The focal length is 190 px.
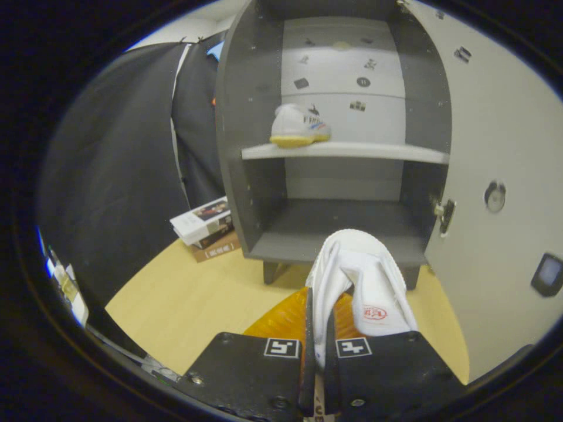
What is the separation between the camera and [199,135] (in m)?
0.819

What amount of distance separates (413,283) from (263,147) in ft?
1.450

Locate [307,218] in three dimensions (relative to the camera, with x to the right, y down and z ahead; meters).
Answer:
(0.062, 0.020, 0.449)

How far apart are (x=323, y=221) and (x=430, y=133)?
0.329m

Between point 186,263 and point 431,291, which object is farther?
point 186,263

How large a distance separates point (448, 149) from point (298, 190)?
421 mm

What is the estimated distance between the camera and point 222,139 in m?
0.256

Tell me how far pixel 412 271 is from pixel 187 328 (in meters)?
0.498

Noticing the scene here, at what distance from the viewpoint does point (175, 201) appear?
890mm

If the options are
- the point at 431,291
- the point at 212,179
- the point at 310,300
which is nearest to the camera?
the point at 310,300

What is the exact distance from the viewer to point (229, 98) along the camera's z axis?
24.0cm

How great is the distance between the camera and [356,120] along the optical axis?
43.2 centimetres

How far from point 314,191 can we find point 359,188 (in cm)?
13.3

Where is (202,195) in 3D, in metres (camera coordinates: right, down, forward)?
(-0.432, -0.095, 0.952)

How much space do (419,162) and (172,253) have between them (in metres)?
0.775

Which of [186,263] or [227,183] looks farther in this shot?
[186,263]

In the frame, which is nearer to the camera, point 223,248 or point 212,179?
point 223,248

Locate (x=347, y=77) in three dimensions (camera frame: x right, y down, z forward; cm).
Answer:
(16.1, -44.3, 37.8)

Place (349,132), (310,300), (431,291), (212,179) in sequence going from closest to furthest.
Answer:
(310,300)
(431,291)
(349,132)
(212,179)

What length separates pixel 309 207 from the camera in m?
0.497

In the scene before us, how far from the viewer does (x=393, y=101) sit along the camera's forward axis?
1.208 ft

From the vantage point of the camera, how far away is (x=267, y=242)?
0.373 metres

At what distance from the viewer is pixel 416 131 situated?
31.5cm
